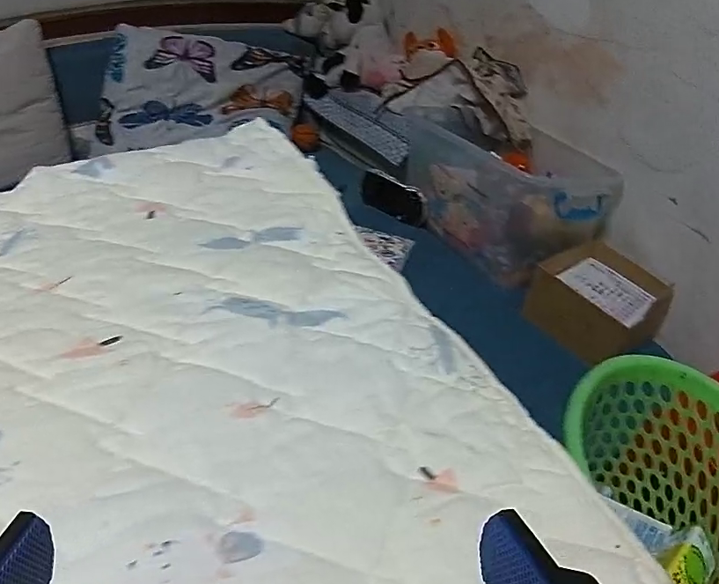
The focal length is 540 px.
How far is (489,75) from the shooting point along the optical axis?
1.225m

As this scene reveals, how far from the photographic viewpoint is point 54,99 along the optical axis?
4.249 ft

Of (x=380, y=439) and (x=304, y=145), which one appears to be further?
(x=304, y=145)

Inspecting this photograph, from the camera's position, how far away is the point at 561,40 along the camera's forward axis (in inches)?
43.03

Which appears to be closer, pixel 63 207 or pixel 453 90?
pixel 63 207

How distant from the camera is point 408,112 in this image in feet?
3.847

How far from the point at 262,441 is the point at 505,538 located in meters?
0.191

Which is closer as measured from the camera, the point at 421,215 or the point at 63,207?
the point at 63,207

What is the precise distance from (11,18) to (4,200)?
72.85 inches

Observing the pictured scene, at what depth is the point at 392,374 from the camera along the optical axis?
1.079 feet

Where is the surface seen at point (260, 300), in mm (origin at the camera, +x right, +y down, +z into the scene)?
(-69, 6, 375)

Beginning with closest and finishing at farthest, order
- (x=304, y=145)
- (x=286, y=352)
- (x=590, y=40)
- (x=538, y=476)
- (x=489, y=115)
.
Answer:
1. (x=538, y=476)
2. (x=286, y=352)
3. (x=590, y=40)
4. (x=489, y=115)
5. (x=304, y=145)

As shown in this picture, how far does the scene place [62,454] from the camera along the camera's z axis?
238 mm

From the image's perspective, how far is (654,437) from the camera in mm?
478

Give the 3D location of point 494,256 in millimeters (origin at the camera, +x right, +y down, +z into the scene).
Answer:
(267, -73, 1053)

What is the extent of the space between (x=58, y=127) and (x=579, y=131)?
1.342 meters

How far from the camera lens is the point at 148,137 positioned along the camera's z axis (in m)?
1.373

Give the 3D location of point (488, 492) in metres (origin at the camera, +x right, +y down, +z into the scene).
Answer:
(0.071, 0.101, 0.265)

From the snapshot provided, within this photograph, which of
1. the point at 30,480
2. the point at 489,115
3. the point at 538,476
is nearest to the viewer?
the point at 30,480

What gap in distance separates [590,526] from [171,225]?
0.394 metres

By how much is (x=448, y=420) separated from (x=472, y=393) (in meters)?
0.030

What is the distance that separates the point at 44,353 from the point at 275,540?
19.2 cm

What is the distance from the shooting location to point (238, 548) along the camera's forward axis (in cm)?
21.6
